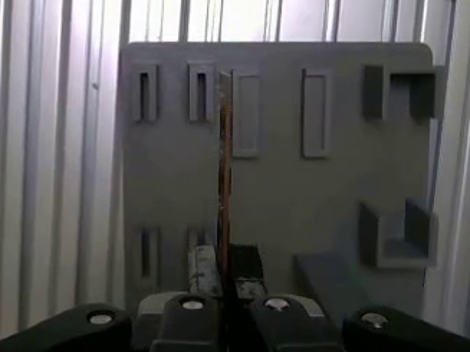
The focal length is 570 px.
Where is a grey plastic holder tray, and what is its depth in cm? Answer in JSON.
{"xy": [334, 118], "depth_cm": 37.8}
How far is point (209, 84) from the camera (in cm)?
36.0
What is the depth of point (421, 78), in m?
0.359
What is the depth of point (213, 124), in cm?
37.9
